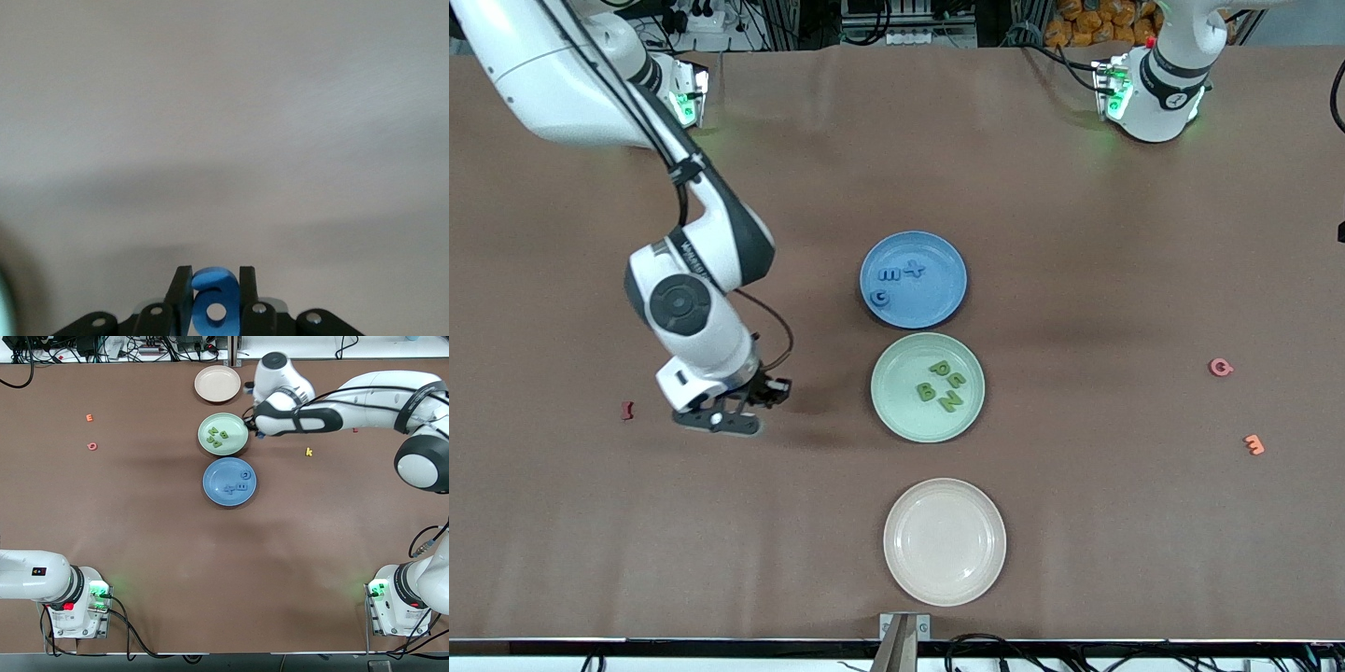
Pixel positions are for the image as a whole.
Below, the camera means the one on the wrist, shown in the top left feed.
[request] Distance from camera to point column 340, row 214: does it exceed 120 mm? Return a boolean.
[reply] True
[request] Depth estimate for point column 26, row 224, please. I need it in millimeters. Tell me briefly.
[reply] Relative to the camera, point column 26, row 224 sits at a depth of 254 mm.
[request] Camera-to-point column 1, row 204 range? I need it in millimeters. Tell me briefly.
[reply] Point column 1, row 204 lies at roughly 255 mm from the camera.
